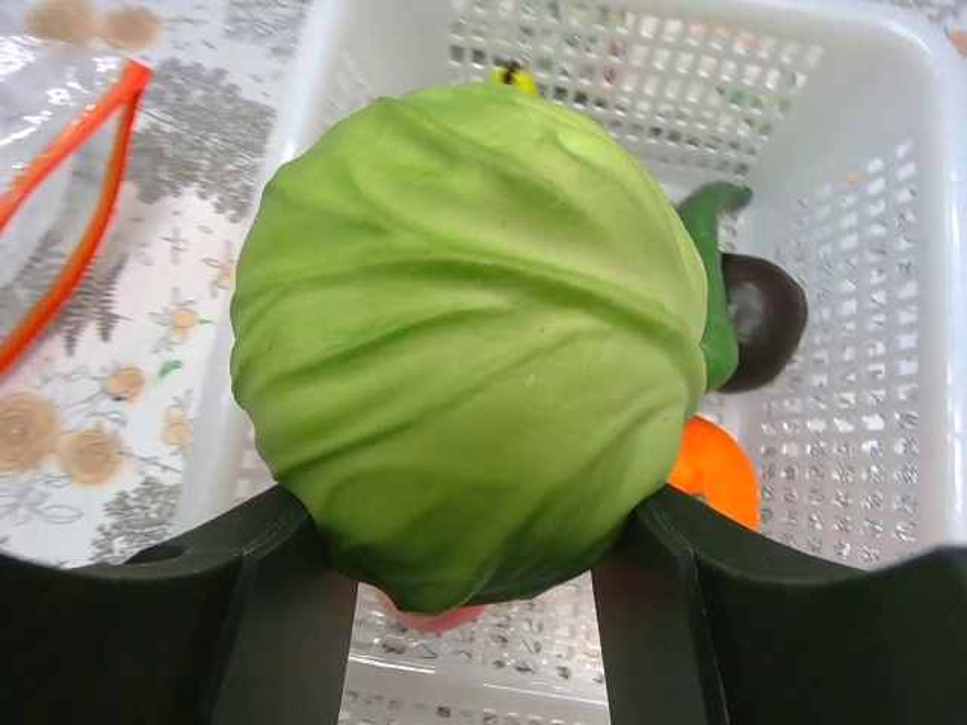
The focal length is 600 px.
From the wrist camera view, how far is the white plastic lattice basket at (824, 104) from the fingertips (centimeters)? 24.1 cm
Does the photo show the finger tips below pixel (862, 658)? no
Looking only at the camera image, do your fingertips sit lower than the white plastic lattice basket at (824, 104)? yes
